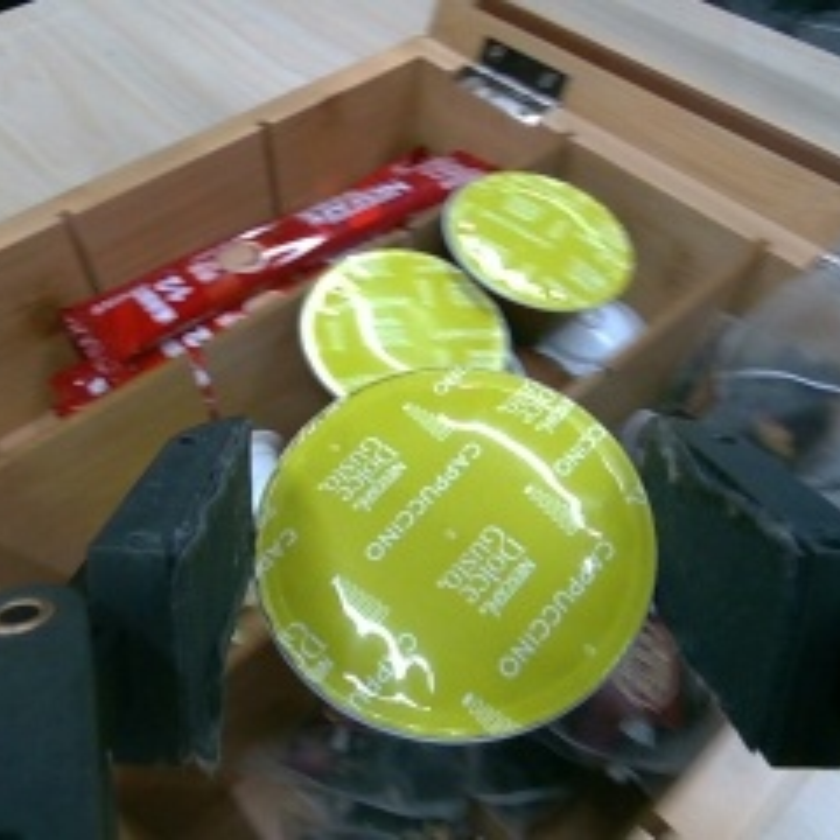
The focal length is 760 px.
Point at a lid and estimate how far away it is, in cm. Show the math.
Pixel: (456, 526)
Opposite edges: (260, 554), (652, 554)
Apparent size = 652 - 260 = 392 px
Actual size ≈ 4.6 cm
Distance = focal length · actual size / apparent size = 760 · 4.6 / 392 = 8.9 cm
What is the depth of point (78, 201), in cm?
22.1
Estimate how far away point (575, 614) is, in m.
0.08
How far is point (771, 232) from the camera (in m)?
0.21
